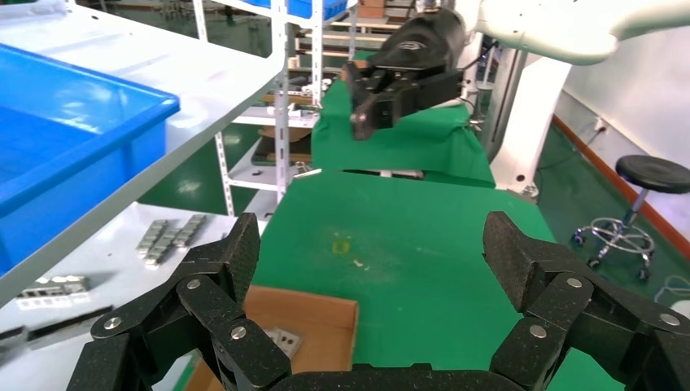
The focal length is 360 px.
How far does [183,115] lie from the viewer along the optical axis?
47.9 cm

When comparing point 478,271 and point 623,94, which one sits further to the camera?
point 623,94

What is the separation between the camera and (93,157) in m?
0.276

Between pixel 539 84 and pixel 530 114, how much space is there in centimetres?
15.0

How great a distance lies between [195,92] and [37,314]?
535mm

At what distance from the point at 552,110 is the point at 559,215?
859mm

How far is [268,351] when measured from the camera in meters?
0.082

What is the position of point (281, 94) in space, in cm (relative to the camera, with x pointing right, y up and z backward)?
(-13.4, 22.0, -74.1)

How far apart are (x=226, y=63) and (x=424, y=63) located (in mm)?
479

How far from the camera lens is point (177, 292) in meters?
0.107

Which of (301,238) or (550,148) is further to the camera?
(550,148)

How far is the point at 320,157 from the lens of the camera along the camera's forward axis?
1.412 meters

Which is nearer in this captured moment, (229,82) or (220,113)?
(220,113)

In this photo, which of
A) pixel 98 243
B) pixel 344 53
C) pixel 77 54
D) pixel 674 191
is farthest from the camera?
pixel 344 53

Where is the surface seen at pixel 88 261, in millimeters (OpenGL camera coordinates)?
(-572, -136, -779)

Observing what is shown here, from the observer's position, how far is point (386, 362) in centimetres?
49.2

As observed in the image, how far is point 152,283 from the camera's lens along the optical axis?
731mm

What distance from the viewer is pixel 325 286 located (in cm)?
60.2

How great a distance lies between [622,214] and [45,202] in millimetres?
2902

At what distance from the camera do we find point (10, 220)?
23.2 cm

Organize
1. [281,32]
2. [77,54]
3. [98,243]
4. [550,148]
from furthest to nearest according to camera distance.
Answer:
[550,148] > [98,243] > [281,32] > [77,54]

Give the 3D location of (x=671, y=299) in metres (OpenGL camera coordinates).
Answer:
(1.591, -0.485, -1.716)

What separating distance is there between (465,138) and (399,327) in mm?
981
